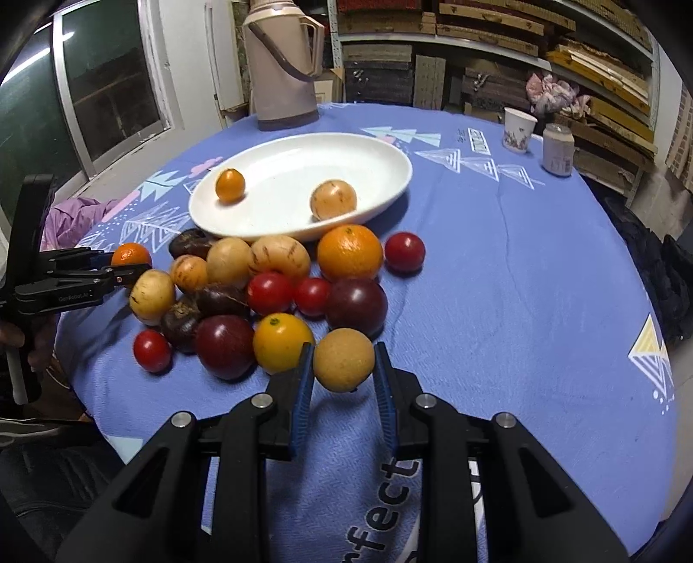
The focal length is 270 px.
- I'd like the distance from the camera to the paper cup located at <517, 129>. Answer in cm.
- Roughly 37.0 cm
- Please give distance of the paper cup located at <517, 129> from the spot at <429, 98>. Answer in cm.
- Roughly 105.0 cm
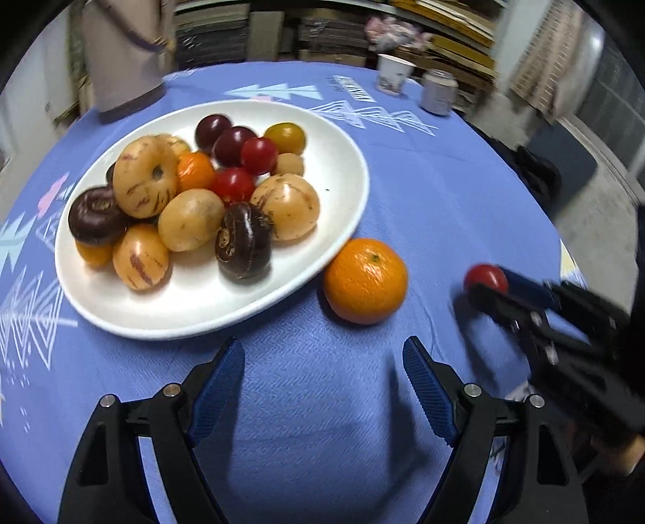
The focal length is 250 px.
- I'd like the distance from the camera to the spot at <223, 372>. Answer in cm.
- Roughly 8.9 cm
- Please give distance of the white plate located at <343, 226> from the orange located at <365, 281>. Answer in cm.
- Roughly 3.8 cm
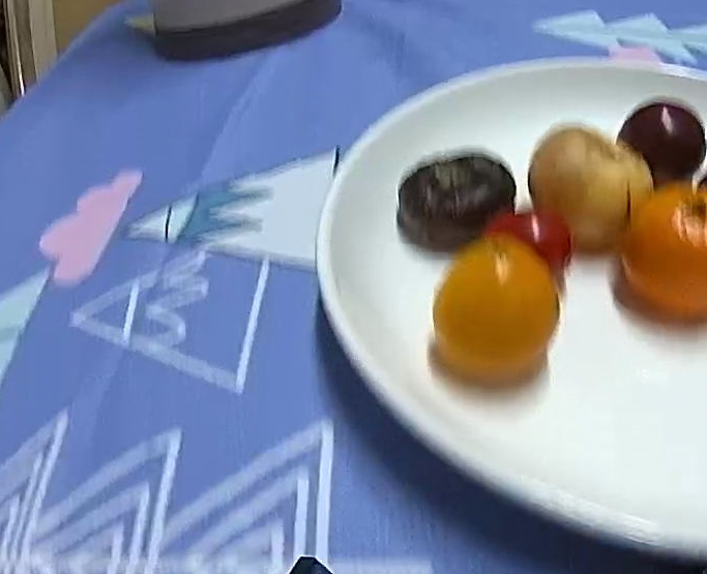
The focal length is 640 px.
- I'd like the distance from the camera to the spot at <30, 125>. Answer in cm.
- Roughly 42.9 cm
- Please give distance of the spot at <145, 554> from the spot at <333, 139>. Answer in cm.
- Roughly 22.7 cm
